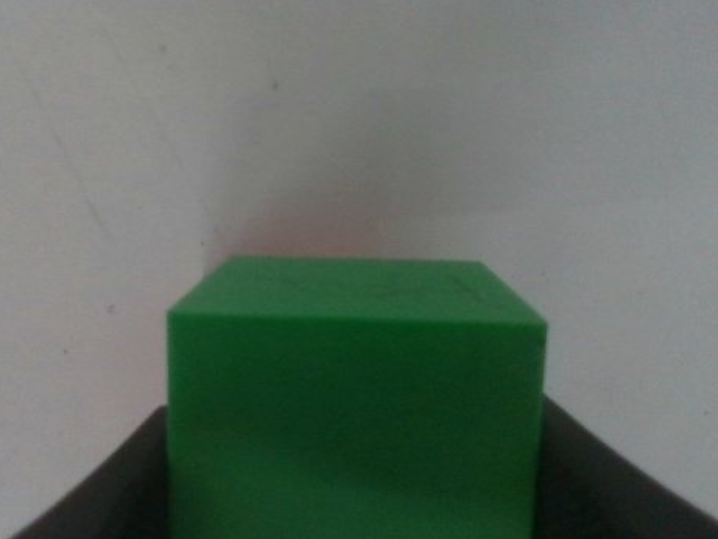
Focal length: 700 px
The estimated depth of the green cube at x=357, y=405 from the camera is 10.1 centimetres.
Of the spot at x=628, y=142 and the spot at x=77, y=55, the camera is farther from the spot at x=628, y=142.
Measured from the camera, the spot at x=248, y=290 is 12.7 centimetres away.
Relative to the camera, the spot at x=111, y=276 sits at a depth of 18.5 centimetres.
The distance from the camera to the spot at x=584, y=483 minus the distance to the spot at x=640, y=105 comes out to -11.4 centimetres.
